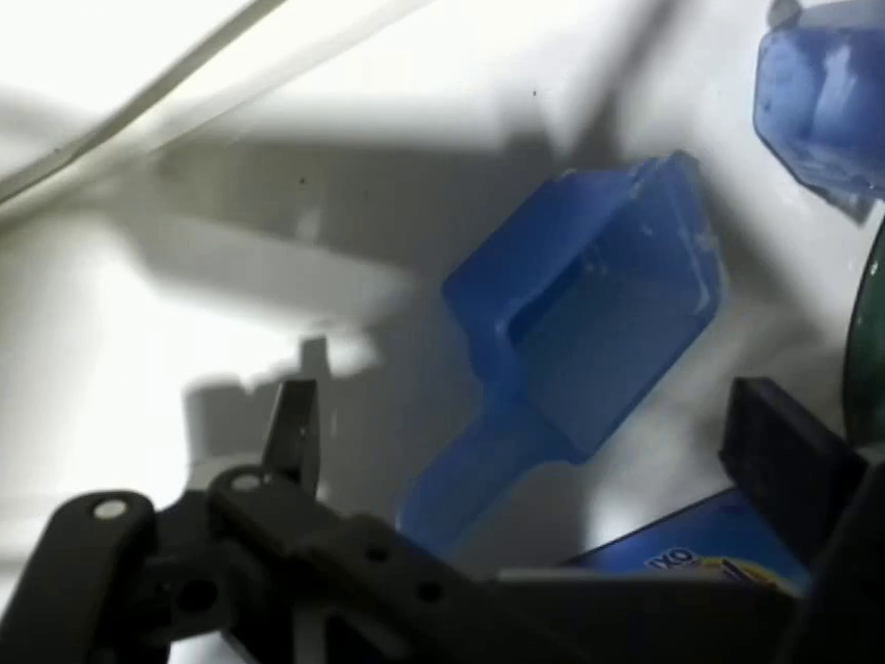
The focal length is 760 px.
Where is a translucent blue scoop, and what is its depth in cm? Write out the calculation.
Pixel: (597, 296)
Edges: (464, 261), (623, 420)
Span in pixels = √((623 − 464)² + (420 − 261)²) = 225 px
Real span ≈ 6.8 cm
Distance from the camera = focal length × real span / span in pixels = 760 × 6.8 / 225 = 23.0 cm
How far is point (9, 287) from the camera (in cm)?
17.2
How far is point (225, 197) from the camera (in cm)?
19.2
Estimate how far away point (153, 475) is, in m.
0.20
